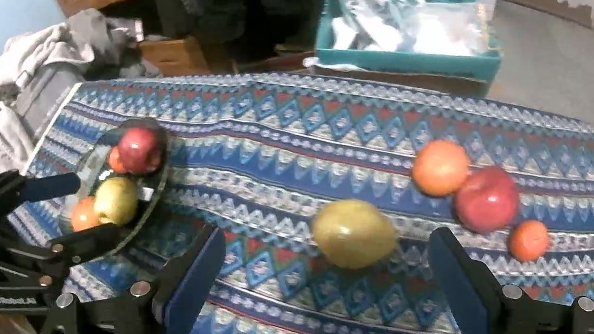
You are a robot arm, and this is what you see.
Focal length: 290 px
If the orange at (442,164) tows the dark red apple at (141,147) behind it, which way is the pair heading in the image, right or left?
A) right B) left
A

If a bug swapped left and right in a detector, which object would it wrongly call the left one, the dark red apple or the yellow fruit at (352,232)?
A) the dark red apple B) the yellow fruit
B

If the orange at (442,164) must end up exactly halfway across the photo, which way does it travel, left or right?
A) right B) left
B

